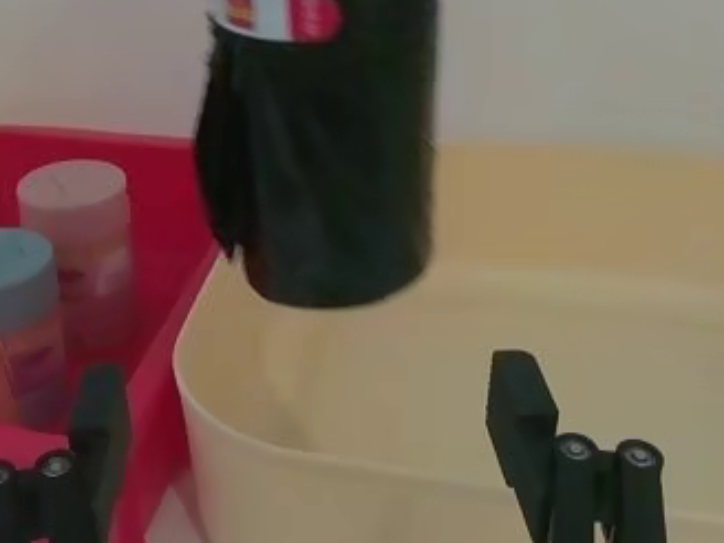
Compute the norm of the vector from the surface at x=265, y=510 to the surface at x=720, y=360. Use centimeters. About 26.7 cm, straight-line.
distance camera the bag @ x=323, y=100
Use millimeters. Close to 177 mm.
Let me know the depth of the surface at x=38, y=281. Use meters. It's 0.315 m away.
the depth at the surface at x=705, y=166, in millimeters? It's 456 mm away.
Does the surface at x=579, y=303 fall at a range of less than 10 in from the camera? nope
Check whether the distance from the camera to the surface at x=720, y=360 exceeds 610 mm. nope
